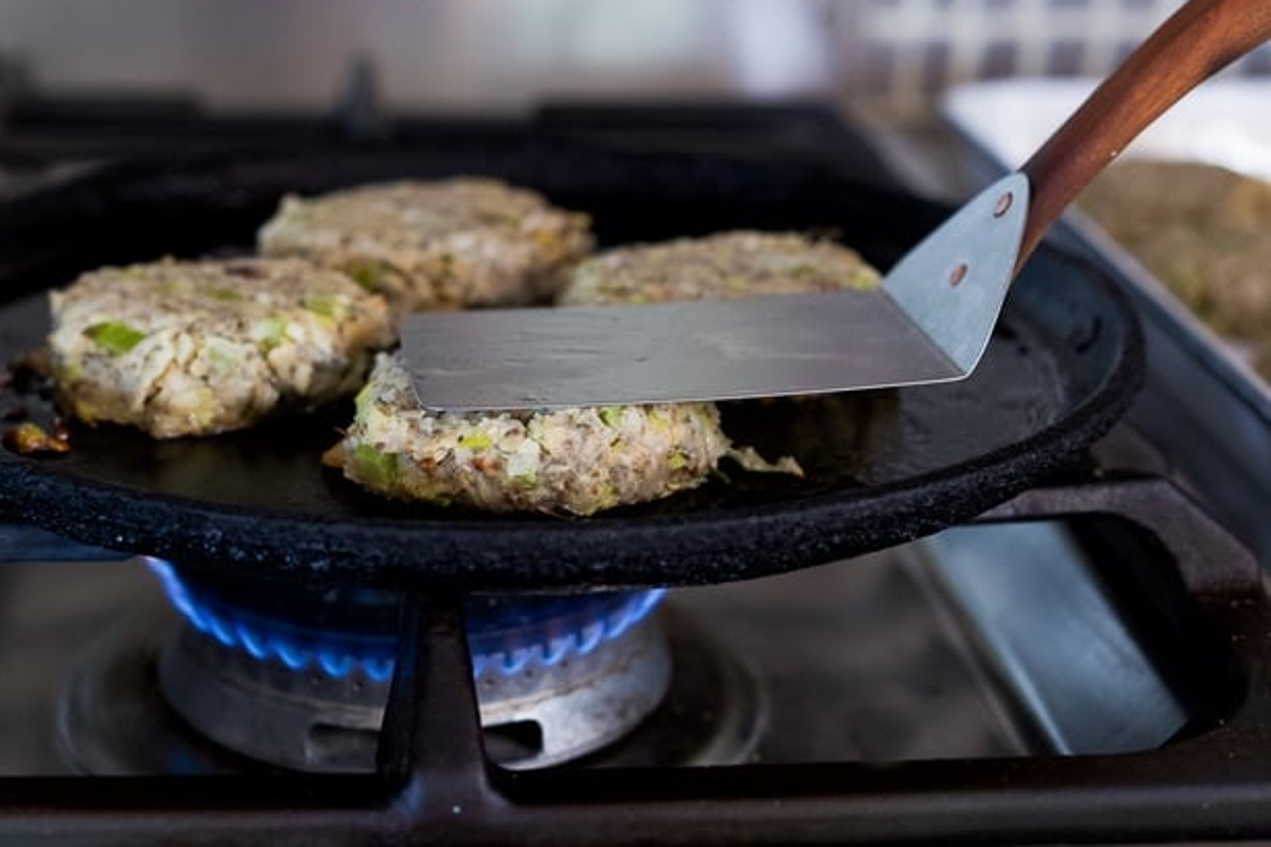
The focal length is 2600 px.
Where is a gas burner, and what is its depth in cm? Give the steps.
Location: (350, 670)
Opposite edges: (71, 688), (753, 682)
Span in pixels = sqrt((753 - 71)^2 + (688 - 682)^2) = 682 px
Actual span: about 14.5 cm
Distance from the camera = focal length * actual span / span in pixels = 2600 * 14.5 / 682 = 55.3 cm
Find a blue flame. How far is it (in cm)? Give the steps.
Location: (377, 653)
Opposite edges: (191, 624), (641, 620)
Span in pixels = sqrt((641 - 191)^2 + (624 - 620)^2) = 450 px
Actual span: about 9.4 cm
Distance from the camera = focal length * actual span / span in pixels = 2600 * 9.4 / 450 = 54.3 cm
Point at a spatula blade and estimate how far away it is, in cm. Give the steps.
Location: (734, 335)
Opposite edges: (418, 385), (1007, 286)
Span in pixels = sqrt((1007 - 418)^2 + (385 - 286)^2) = 597 px
Actual span: about 12.5 cm
Distance from the camera = focal length * actual span / span in pixels = 2600 * 12.5 / 597 = 54.4 cm
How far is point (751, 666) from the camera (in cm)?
59.1
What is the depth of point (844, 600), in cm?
62.2
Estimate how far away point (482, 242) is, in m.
0.632
